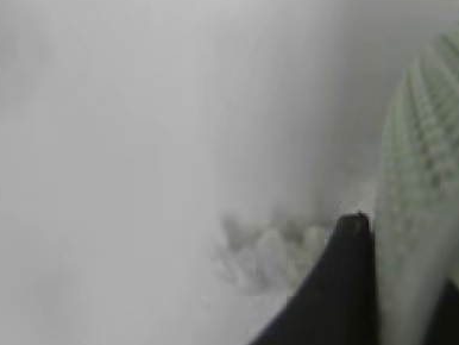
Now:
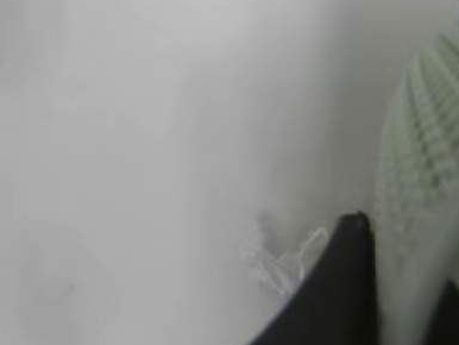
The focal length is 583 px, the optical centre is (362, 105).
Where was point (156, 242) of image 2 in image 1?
[132, 245]
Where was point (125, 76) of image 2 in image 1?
[101, 110]
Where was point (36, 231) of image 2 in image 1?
[30, 239]
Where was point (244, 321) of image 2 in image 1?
[210, 310]
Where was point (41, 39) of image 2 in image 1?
[29, 82]
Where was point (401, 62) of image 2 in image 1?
[333, 92]
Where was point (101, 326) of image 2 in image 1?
[88, 317]
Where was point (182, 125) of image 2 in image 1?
[150, 148]
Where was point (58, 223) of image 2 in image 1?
[49, 231]
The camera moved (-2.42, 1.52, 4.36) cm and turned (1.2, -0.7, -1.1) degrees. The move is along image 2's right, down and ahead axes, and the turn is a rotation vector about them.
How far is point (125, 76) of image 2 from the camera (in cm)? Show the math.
Same point in image 1: (101, 110)
Lens distortion: small
Corrected for the turn = (101, 110) rotated by (-1.2, 0.7, 1.1) degrees = (109, 117)
Shift in y = 117 - 76 = 41 px
Pixels from centre = 117 - 105 = 12 px
Depth = (focal length · move down - pixels from centre · move ahead) / shift = (583 · 1.52 - 12 · 4.36) / 41 = (886.16 - 52.32) / 41 = 833.84 / 41 = 20.3 cm
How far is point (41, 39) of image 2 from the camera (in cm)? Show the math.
Same point in image 1: (29, 82)
Lens distortion: small
Corrected for the turn = (29, 82) rotated by (-1.2, 0.7, 1.1) degrees = (39, 88)
Shift in y = 88 - 39 = 49 px
Pixels from centre = 88 - 105 = -17 px
Depth = (focal length · move down - pixels from centre · move ahead) / shift = (583 · 1.52 - (-17) · 4.36) / 49 = (886.16 - (-74.12)) / 49 = 960.28 / 49 = 19.6 cm
